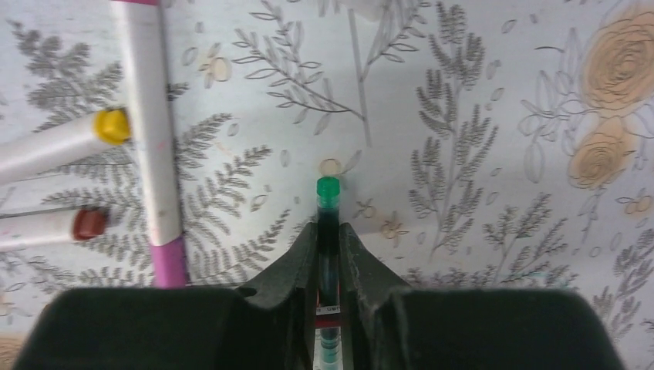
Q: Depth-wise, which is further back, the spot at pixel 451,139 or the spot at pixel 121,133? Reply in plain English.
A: As for the spot at pixel 451,139 and the spot at pixel 121,133, the farther away is the spot at pixel 451,139.
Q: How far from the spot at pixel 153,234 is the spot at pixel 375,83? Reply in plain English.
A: The vector from the spot at pixel 375,83 to the spot at pixel 153,234 has a length of 105 millimetres.
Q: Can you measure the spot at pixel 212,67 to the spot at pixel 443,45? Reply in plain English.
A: The segment joining the spot at pixel 212,67 and the spot at pixel 443,45 has a length of 85 millimetres.
